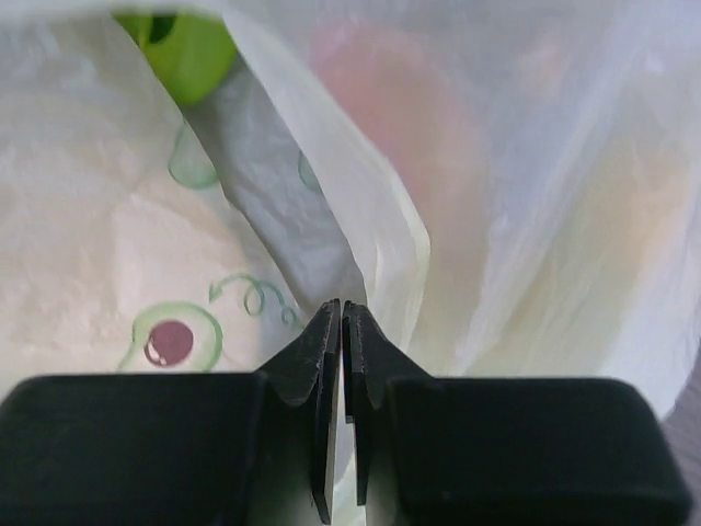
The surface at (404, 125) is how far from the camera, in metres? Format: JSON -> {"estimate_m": 0.245}
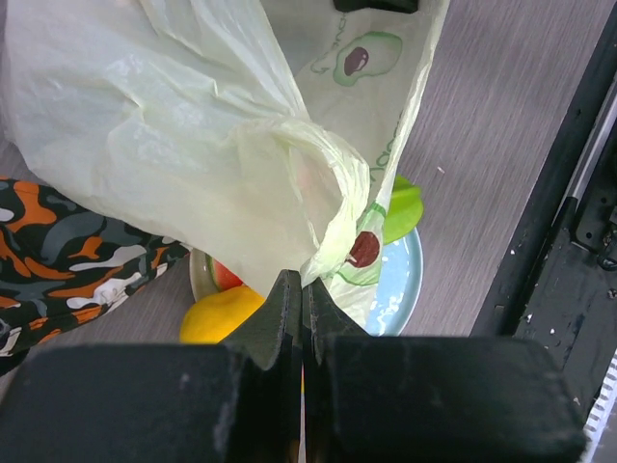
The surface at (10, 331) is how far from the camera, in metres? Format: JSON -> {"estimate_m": 0.158}
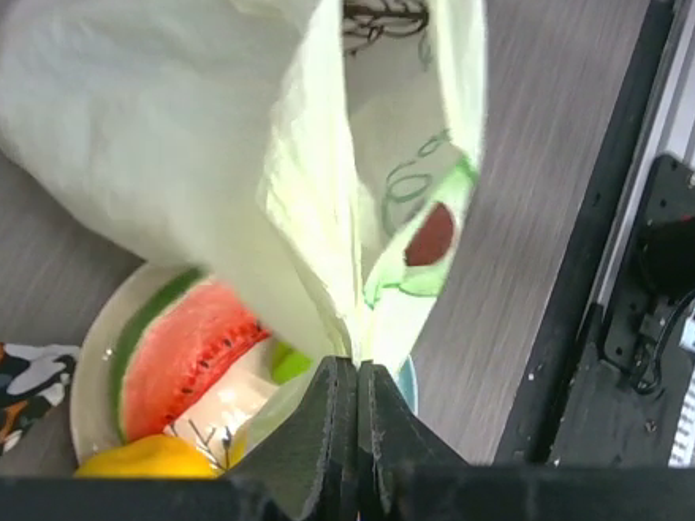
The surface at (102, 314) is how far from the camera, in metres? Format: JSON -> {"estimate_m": 0.358}
